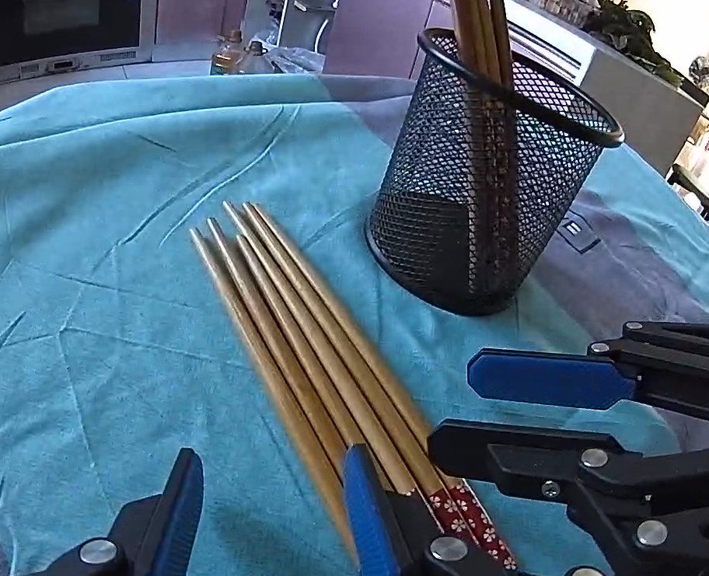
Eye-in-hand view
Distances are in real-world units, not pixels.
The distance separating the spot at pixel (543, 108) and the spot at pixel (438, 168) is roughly 4.9 centimeters.
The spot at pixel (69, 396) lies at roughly 12.3 centimeters from the camera.
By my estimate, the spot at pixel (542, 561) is 13.0 centimeters from the camera.
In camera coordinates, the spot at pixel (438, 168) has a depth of 17.1 centimeters.
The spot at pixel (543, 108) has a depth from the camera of 13.4 centimeters.
